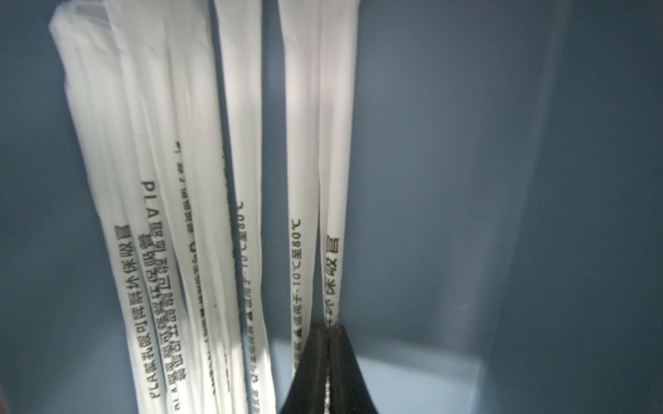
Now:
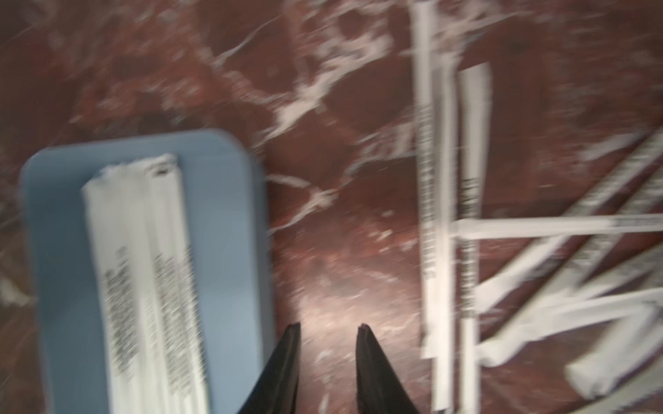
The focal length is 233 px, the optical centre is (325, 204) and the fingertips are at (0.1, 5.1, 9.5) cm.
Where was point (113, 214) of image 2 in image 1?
[125, 98]
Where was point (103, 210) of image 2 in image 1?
[97, 94]
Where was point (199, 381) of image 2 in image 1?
out of view
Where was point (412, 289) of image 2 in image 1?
out of view
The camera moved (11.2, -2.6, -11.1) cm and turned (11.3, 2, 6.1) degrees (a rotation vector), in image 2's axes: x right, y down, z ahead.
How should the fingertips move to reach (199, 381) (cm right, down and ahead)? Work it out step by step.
In image 1: out of view, so can't triangulate
Depth by eye ~ 20.5 cm
Right of the camera ~ -11.2 cm
Down from the camera ~ 14.6 cm
From the fingertips = (right, down, depth) - fingertips = (-11.2, 14.6, 20.5) - (0.1, 5.1, 9.5) = (-11.3, 9.5, 11.0) cm
Would the fingertips close on that exact spot? no
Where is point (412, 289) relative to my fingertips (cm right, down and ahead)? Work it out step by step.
In image 1: out of view, so can't triangulate
Depth by eye ~ 17.2 cm
Right of the camera ~ 6.4 cm
Down from the camera ~ 5.9 cm
From the fingertips = (right, down, depth) - fingertips = (6.4, 5.9, 17.2) - (0.1, 5.1, 9.5) = (6.3, 0.8, 7.7) cm
Would the fingertips close on that exact spot? no
